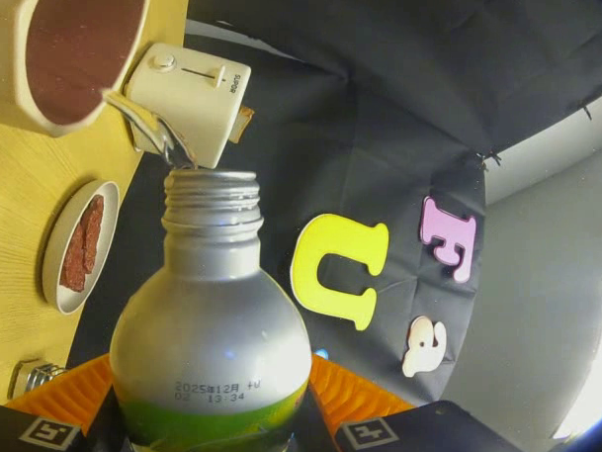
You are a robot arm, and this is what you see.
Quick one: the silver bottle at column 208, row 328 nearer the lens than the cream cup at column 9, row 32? No
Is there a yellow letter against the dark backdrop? Yes, there is a yellow letter against the dark backdrop.
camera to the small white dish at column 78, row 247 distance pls About 326 millimetres
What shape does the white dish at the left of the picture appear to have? The white dish appears oval.
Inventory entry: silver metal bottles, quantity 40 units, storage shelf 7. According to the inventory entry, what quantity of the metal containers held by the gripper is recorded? The recorded quantity is 40 units.
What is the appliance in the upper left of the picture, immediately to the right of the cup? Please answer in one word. Toaster
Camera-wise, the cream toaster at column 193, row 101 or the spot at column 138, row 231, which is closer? The cream toaster at column 193, row 101
